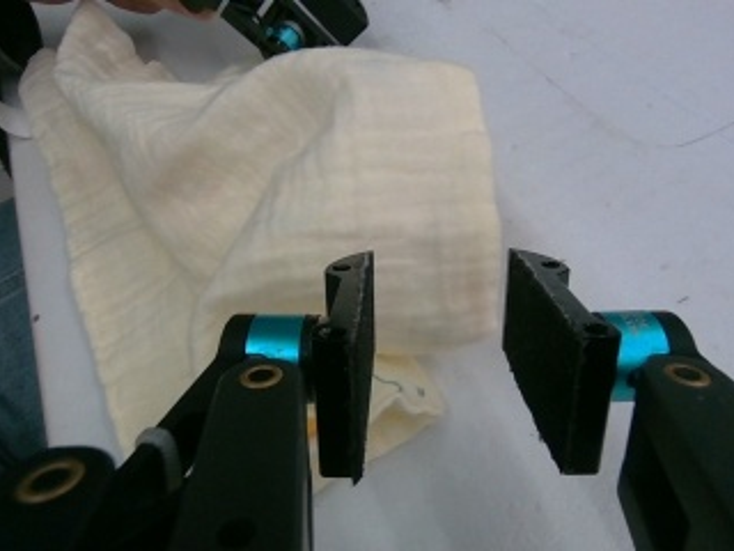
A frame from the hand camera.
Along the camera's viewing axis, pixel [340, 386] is seventy-four millimetres out.
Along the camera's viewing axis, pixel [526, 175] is two hundred fifteen millimetres out.
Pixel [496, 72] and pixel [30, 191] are two hundred forty-three millimetres apart.
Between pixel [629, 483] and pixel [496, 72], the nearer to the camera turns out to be pixel [629, 483].
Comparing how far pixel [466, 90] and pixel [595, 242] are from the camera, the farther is pixel [595, 242].
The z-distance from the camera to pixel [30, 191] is two hundred fifty-four millimetres.
